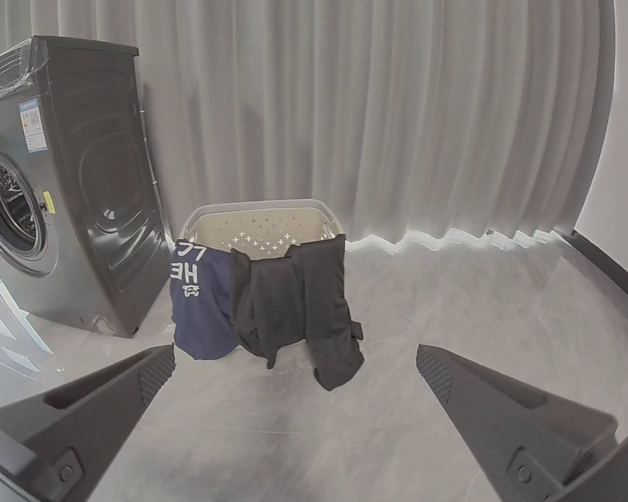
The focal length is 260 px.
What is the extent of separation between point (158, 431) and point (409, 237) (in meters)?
1.226

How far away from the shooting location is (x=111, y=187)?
22.02 inches

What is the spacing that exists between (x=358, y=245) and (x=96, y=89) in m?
1.122

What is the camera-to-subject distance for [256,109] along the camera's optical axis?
829 mm

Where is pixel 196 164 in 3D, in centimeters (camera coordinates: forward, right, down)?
(93.8, -47.1, -34.4)

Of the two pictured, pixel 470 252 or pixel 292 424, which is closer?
pixel 292 424

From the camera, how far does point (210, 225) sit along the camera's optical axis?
2.354ft

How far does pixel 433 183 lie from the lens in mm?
1069

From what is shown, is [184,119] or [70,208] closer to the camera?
[70,208]

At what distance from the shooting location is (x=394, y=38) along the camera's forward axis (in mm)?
707

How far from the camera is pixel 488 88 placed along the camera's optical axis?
0.830 metres

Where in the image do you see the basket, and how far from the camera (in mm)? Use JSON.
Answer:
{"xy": [262, 226], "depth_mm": 768}

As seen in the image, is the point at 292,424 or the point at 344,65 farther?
the point at 344,65

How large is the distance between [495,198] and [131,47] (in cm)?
156.3

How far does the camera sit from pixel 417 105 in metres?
0.838

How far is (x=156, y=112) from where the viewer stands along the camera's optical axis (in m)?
0.772

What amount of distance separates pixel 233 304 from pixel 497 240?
139.1 cm

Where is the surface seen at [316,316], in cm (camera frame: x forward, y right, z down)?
(59.7, 0.8, 15.2)
